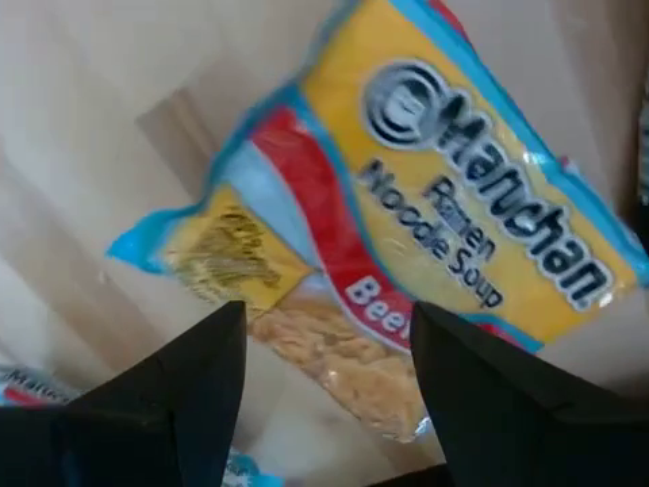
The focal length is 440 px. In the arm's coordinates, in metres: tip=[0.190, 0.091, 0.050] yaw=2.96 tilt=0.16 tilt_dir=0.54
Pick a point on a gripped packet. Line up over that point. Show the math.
Gripped packet: pixel (395, 198)
Spot straight below the gripper: (335, 272)
Gap right in the image ~ 0.015 m
Gap up in the image ~ 0.022 m
Image right, in the arm's axes = (cos(yaw), sin(yaw)) = (cos(2.96), sin(2.96)) = (-0.984, 0.181)
Image up, in the arm's axes = (-sin(yaw), cos(yaw)) = (-0.181, -0.984)
Move = gap right * image right + gap up * image up = 0.015 * (-0.984, 0.181) + 0.022 * (-0.181, -0.984) = (-0.019, -0.019) m
Target = tip + move = (0.190, 0.091) + (-0.019, -0.019) = (0.171, 0.072) m
Length of the move = sqrt((-0.019)**2 + (-0.019)**2) = 0.027 m
Already lined up (within 0.02 m)? 0.027 >= 0.02, so no
